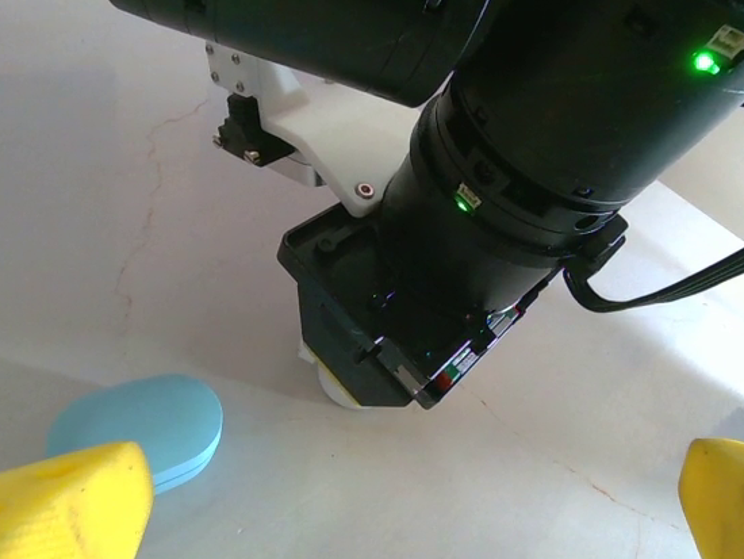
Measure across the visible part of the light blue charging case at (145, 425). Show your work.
True size ≈ 5.2 cm
Opposite edges: (76, 402), (215, 449)
Size in the image = √((215 − 76)² + (449 − 402)²) = 147 px
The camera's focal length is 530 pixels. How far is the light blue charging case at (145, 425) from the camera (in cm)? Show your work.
Depth = focal length × true size / size in the image = 530 × 5.2 / 147 = 18.7 cm
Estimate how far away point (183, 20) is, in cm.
8.7
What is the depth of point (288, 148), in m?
0.191
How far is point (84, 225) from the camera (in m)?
0.276
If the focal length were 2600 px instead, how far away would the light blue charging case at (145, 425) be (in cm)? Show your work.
Depth = focal length × true size / size in the image = 2600 × 5.2 / 147 = 92.0 cm
